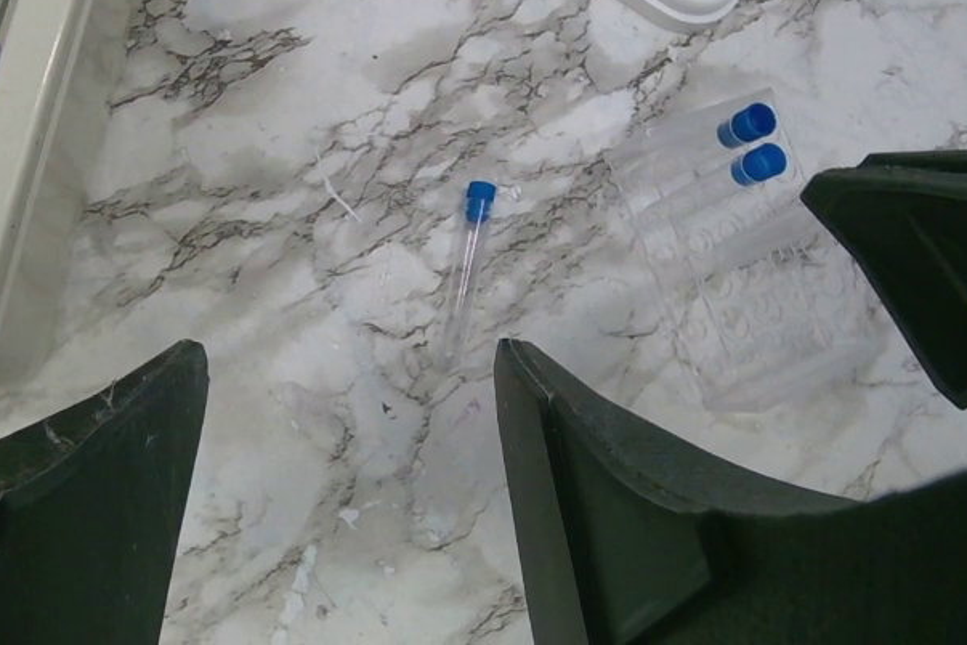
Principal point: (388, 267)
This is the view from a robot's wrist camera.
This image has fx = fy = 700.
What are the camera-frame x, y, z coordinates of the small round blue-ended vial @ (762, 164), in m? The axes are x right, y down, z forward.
(0.137, -0.038, 0.252)
